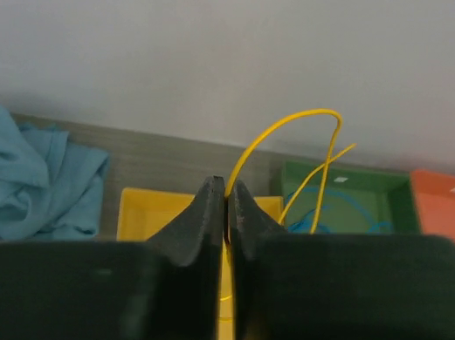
Is the yellow bin at <148, 210> beyond where the jaws end up after a 6.5 cm advance along their pointing direction? Answer: yep
Which side would I find the yellow bin at <148, 210> on relative to my fingers, left or right? Answer: left
